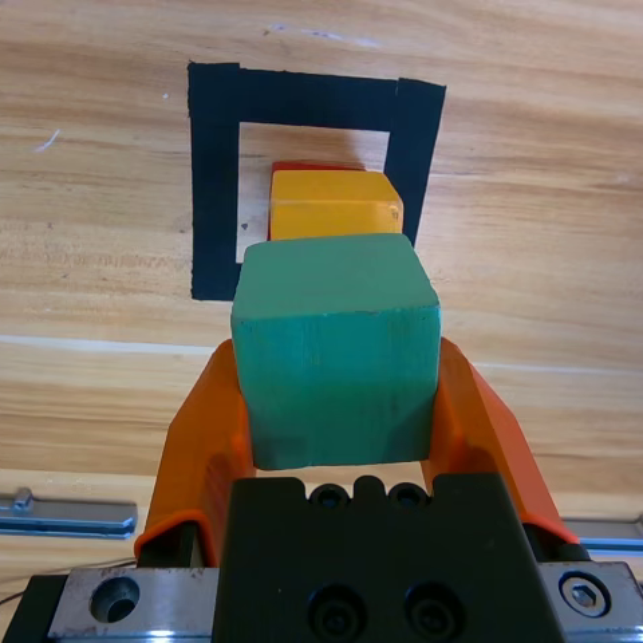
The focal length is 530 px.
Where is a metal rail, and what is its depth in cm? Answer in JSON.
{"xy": [8, 509], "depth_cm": 30.7}
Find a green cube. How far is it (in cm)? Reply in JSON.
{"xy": [335, 356], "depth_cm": 10.7}
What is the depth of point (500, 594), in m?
0.064
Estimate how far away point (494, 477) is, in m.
0.081
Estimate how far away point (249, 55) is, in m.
0.204
